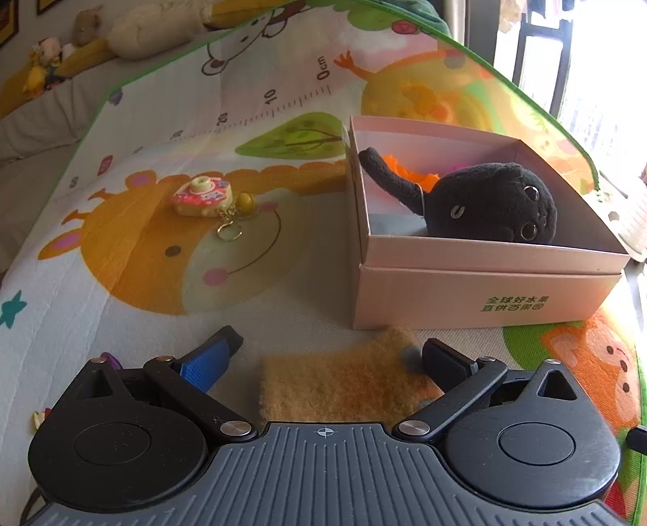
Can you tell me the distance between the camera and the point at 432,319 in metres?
0.165

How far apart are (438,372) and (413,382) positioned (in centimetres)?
1.8

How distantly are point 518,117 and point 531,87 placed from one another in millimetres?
2888

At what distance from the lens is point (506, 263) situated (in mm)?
135

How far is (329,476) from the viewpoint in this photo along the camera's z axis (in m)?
0.046

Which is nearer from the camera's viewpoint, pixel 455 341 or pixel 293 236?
pixel 455 341

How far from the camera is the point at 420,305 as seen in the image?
0.513 feet

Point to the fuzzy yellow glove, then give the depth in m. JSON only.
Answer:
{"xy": [344, 384], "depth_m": 0.126}

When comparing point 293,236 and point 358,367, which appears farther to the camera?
point 293,236

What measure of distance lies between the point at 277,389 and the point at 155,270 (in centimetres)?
15.0

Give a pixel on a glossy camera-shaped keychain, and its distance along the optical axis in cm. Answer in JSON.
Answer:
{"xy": [201, 196], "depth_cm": 25.1}

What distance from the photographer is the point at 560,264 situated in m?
0.134

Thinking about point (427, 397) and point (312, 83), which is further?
point (312, 83)

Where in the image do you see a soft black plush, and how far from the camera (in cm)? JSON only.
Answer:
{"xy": [489, 202], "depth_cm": 14.7}

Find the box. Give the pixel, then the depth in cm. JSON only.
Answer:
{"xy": [477, 299], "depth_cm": 15.2}

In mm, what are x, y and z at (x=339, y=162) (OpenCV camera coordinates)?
(18, -125, 343)

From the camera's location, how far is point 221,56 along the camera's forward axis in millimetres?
505

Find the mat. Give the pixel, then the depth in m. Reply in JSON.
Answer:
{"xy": [161, 283], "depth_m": 0.202}

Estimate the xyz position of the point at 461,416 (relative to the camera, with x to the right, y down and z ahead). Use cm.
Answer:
(3.5, 3.8, 6.5)

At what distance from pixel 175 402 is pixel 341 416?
7.1 cm

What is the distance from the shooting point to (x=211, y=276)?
20.9 centimetres

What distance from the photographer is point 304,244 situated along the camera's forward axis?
233mm
